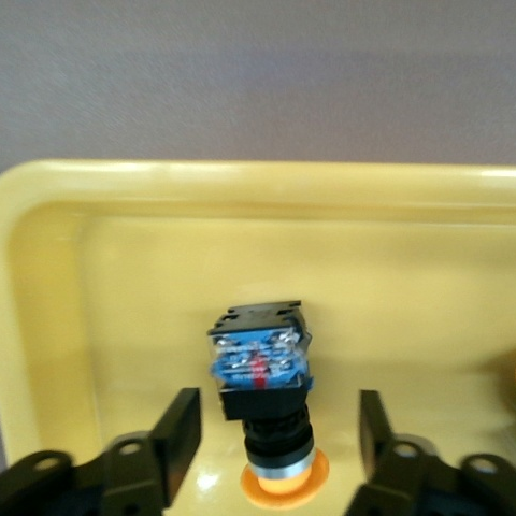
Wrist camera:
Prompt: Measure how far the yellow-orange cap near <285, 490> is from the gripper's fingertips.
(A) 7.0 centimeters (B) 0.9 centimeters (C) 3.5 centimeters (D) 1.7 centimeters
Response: C

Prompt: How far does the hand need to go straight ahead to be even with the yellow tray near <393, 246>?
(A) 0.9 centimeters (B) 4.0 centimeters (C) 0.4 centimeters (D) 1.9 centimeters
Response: D

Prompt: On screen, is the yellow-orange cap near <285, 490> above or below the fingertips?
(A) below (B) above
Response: A

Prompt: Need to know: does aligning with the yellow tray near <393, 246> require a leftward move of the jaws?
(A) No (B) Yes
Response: A

